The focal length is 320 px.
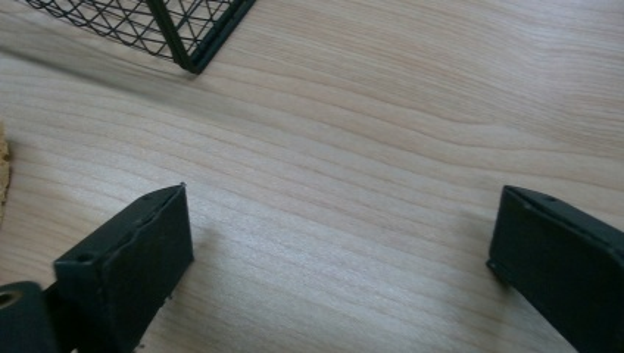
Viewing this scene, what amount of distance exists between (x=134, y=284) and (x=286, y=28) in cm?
12.1

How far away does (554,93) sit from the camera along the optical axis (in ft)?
0.41

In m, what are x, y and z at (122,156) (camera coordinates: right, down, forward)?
(-0.068, -0.007, 0.114)

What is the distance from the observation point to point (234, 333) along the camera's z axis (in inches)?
3.49

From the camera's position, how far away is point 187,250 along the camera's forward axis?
0.09 metres

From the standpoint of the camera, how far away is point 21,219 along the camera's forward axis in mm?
104

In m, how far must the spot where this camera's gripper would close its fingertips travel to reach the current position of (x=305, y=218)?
0.02

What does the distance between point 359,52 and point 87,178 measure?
0.12 meters

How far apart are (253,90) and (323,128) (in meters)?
0.03

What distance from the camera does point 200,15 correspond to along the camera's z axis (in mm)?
147

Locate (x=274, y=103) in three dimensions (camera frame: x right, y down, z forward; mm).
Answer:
(-14, -28, 123)

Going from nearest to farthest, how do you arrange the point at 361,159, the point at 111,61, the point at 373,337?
1. the point at 373,337
2. the point at 361,159
3. the point at 111,61

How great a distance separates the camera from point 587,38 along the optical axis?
5.43 inches

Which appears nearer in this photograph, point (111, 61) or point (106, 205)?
point (106, 205)

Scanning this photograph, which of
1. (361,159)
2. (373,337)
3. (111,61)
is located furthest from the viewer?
(111,61)

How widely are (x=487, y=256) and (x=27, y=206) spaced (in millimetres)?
150

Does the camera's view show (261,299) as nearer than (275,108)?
Yes

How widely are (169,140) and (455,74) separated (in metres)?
0.11

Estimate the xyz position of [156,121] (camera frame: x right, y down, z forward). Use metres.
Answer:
(-0.059, -0.021, 0.121)

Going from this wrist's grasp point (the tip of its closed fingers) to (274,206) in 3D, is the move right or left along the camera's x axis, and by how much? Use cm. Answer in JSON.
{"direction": "left", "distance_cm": 2.1}

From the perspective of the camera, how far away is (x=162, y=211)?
7.2 centimetres

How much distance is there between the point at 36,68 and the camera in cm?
13.4

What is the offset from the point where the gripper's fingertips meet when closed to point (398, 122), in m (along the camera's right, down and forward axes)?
(0.023, -0.026, 0.006)

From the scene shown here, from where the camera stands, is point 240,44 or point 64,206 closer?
point 64,206

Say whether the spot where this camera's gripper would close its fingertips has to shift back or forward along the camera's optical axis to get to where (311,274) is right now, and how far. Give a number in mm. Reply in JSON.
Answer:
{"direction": "back", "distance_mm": 17}

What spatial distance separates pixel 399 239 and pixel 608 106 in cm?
10.0

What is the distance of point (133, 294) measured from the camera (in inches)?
2.47
